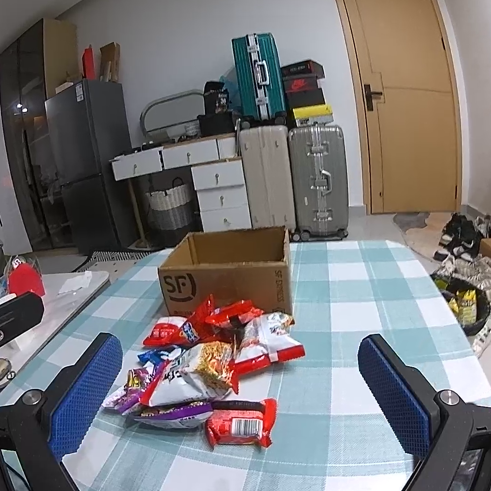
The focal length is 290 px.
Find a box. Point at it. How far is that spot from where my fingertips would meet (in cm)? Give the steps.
Where the fingertips would meet: pixel (240, 335), depth ≈ 12.9 cm
Box: pixel (227, 279), depth ≈ 40.7 cm
Forward = object depth − fingertip depth = 40.7 − 12.9 = 27.8 cm
Right of the fingertips ≈ -1.7 cm
Down from the fingertips ≈ -0.2 cm
Total distance = √(forward² + right² + down²) = √(27.8² + (-1.7)² + (-0.2)²) = 27.9 cm
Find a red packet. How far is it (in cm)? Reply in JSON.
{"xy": [241, 422], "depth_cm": 24.9}
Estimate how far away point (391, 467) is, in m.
0.183
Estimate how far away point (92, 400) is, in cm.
8.0
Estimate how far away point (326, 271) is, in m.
0.550
